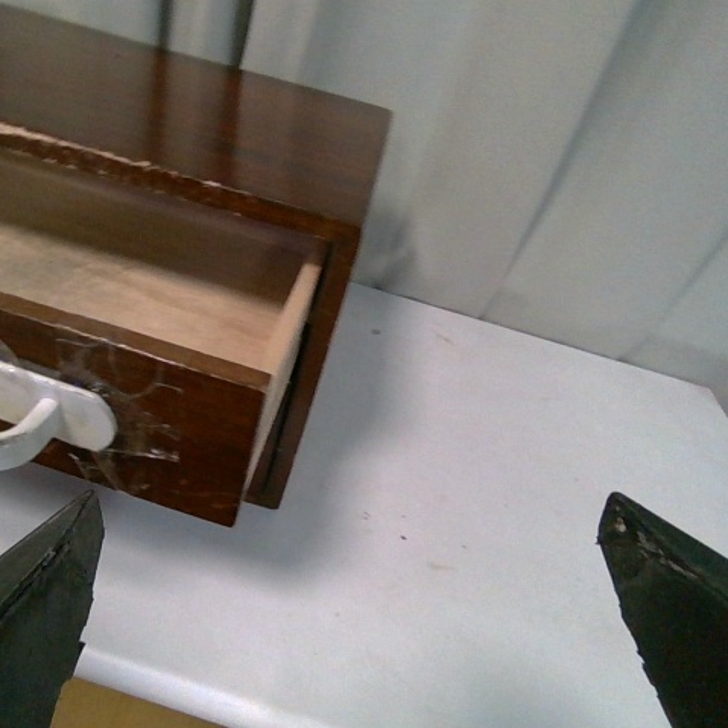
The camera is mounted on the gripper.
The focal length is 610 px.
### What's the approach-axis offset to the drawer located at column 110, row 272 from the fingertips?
258 millimeters

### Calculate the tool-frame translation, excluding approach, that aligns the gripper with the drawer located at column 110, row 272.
114 millimeters left; 57 millimeters down

